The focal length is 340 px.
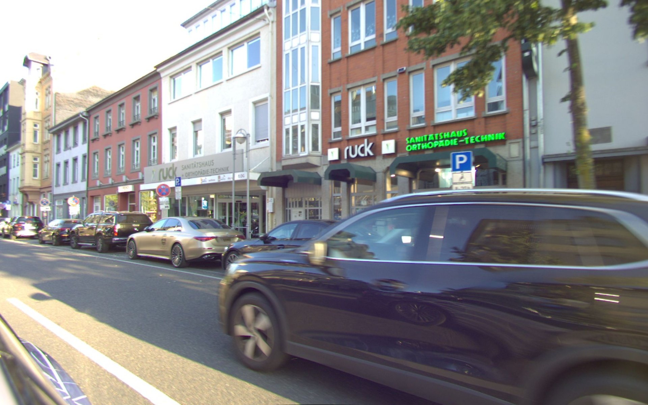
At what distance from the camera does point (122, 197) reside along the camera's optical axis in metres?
23.4

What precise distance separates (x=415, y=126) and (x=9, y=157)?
5729 centimetres

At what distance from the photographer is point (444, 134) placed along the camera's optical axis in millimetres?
9604

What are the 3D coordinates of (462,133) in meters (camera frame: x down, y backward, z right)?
(-1.79, -9.10, 3.88)

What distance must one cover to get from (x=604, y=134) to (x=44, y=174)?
44.5 m

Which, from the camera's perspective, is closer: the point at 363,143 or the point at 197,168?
the point at 363,143

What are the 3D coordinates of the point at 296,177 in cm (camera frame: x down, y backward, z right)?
(-77, -1119, -74)

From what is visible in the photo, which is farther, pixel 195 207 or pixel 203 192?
pixel 195 207

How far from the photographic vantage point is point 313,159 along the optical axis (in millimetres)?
12228

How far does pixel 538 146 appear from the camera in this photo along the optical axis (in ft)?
27.0

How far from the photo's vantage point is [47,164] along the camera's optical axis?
34.6 meters

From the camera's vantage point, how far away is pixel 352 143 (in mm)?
11540

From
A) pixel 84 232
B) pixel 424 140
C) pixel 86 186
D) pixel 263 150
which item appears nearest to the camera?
pixel 424 140

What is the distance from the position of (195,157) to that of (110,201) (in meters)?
12.3

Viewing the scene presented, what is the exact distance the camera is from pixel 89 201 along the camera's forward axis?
88.0 feet

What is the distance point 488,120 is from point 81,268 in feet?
39.2

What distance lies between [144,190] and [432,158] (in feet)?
51.8

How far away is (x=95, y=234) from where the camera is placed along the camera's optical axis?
1513cm

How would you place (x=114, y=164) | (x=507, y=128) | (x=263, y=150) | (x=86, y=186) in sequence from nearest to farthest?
(x=507, y=128) < (x=263, y=150) < (x=114, y=164) < (x=86, y=186)

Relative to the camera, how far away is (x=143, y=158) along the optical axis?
21255mm

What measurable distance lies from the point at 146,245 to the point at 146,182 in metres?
8.28

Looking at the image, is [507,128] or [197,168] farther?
[197,168]

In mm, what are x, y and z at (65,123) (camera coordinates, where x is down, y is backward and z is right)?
(-6595, -29356, -22107)
